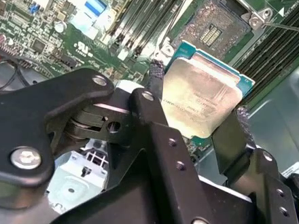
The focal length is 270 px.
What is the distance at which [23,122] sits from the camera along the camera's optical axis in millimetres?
73

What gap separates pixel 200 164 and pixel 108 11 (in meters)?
0.201

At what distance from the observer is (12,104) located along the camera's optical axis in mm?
77

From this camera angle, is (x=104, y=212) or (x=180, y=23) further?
(x=180, y=23)

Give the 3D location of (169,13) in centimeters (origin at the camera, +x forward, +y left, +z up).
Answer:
(24.8, -1.8, 9.0)

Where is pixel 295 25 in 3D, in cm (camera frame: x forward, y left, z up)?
(23.9, -13.5, 8.0)

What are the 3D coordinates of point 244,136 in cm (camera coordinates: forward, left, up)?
(12.8, -4.6, -1.2)

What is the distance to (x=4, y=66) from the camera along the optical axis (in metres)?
0.307

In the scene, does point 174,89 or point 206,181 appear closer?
point 206,181

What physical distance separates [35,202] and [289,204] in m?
0.077

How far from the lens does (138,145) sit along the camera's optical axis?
91 mm

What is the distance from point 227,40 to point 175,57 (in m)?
0.140

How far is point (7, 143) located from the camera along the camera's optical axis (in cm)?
6.5

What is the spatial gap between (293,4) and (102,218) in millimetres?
250

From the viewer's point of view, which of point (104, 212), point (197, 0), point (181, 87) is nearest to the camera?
point (104, 212)

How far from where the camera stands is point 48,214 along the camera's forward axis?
0.214ft

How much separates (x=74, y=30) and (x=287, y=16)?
201 millimetres

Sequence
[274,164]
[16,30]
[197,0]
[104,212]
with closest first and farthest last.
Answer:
1. [104,212]
2. [274,164]
3. [197,0]
4. [16,30]

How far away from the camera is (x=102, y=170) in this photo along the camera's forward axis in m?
0.270

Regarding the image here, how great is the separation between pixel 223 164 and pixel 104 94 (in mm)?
71

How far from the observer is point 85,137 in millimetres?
104

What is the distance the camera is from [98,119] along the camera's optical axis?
4.05 inches

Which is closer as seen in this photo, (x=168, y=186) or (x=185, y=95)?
(x=168, y=186)
